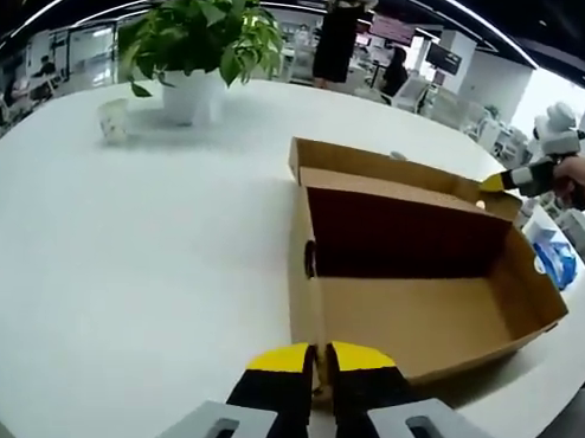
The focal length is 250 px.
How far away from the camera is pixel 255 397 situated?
0.066 meters

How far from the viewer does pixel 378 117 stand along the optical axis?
771mm

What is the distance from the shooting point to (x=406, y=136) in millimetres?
674

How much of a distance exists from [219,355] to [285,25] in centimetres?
659.9

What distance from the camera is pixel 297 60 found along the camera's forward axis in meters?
2.636

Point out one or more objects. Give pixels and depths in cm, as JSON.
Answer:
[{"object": "plant", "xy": [199, 40], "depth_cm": 32.9}, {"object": "white bench", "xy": [113, 261], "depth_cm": 22.0}]

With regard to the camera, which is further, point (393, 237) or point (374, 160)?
point (374, 160)

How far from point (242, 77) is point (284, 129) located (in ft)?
0.501

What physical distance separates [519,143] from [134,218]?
208.77 inches

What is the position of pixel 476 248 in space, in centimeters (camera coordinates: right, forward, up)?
(22.4, 24.5, -3.3)

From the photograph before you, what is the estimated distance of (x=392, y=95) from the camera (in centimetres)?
237.1

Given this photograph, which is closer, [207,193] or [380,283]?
[380,283]

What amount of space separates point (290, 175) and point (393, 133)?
452 mm

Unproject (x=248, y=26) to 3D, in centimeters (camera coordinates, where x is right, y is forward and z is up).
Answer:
(-10.6, 40.0, 39.7)

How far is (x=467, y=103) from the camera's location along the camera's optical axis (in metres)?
2.314

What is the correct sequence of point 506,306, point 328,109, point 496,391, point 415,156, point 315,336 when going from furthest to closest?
1. point 328,109
2. point 415,156
3. point 506,306
4. point 496,391
5. point 315,336

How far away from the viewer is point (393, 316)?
207 mm

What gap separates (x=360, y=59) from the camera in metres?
2.989
